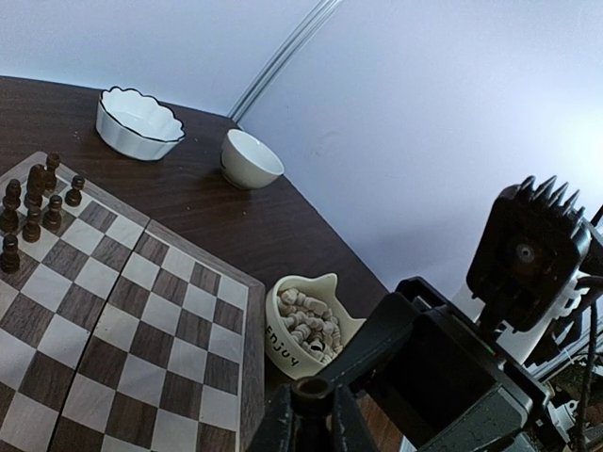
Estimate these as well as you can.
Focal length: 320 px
The distance between the lens and the spot at pixel (367, 49) is 66.4 centimetres.
The camera is separated from the spot at pixel (63, 404) by 12.5 centimetres.
The spot at pixel (101, 44) and the spot at pixel (208, 288) differ in depth, and the closer of them is the spot at pixel (208, 288).
From the lens, the spot at pixel (119, 411) is about 14.9 centimetres away.
The actual distance between the spot at pixel (432, 63) and the spot at pixel (367, 49) is close to 16.1 centimetres.
The camera is separated from the spot at pixel (523, 274) by 9.4 centimetres.
